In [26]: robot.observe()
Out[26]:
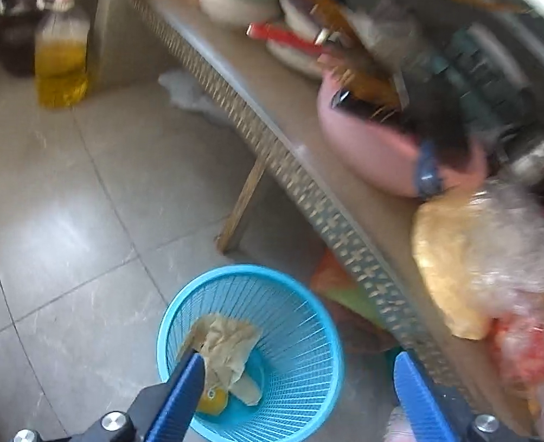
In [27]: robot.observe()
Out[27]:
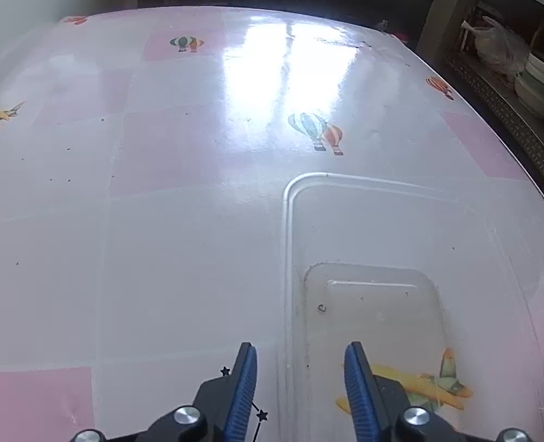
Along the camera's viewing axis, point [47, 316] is 13cm out.
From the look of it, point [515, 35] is 66cm from the camera.
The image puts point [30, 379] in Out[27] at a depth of 11cm.
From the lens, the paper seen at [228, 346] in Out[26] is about 50cm away.
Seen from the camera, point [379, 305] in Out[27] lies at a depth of 15cm.
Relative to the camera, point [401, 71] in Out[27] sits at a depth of 34cm.
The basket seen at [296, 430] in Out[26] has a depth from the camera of 37cm.
